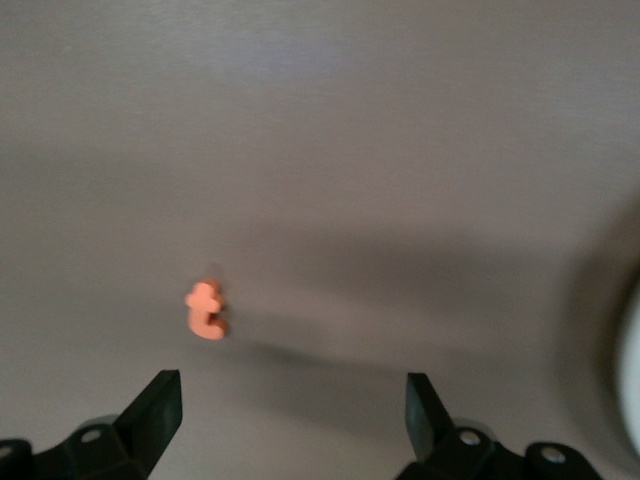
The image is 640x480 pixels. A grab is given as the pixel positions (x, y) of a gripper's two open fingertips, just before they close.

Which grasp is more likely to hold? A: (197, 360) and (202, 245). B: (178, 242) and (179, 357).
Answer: A

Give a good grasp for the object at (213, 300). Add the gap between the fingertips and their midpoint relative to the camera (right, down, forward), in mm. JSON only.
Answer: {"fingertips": [[172, 307], [244, 306]], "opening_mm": 38, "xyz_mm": [-60, 34, 202]}

